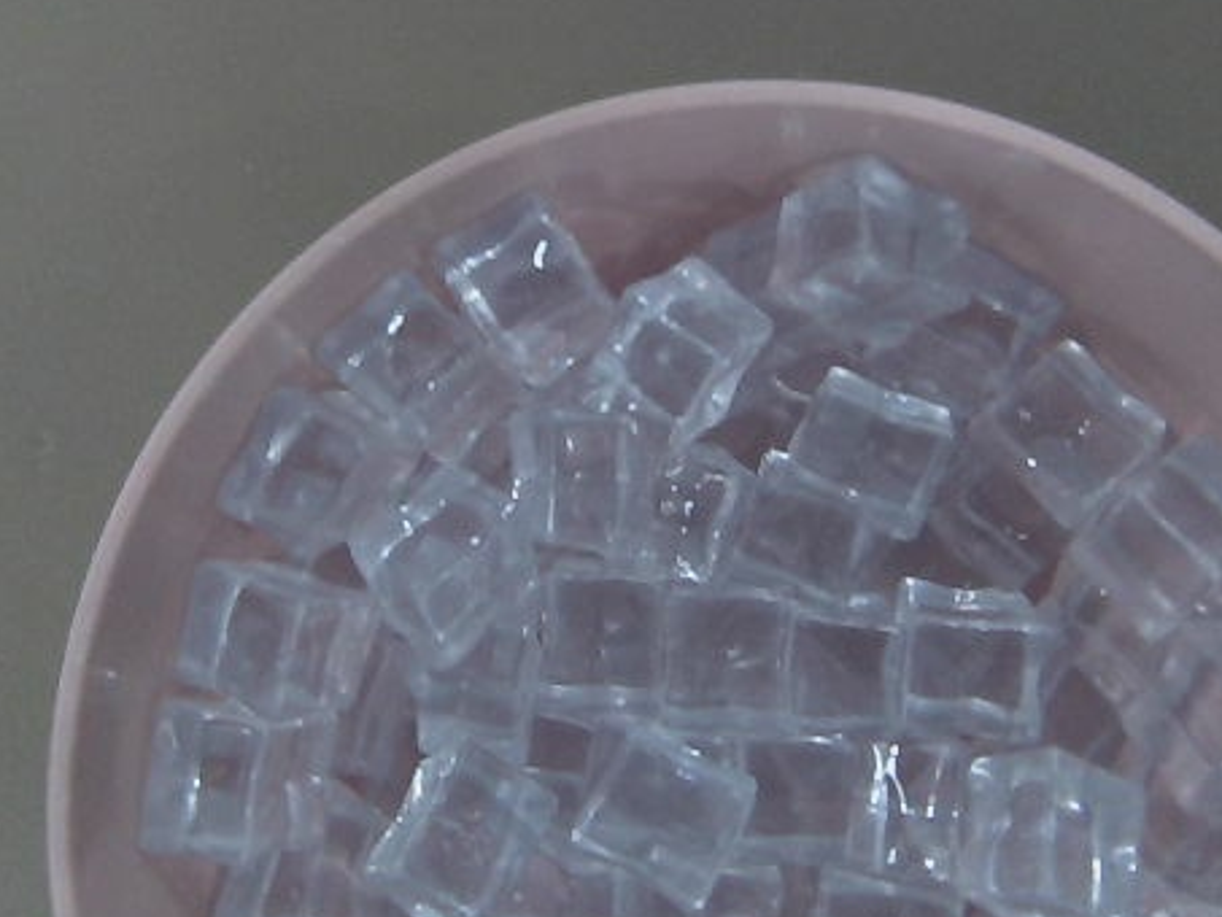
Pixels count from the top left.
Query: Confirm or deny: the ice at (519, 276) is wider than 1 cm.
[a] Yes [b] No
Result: [a]
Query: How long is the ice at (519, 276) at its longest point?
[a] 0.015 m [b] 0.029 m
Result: [b]
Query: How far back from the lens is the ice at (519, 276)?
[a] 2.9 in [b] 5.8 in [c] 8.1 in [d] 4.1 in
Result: [c]
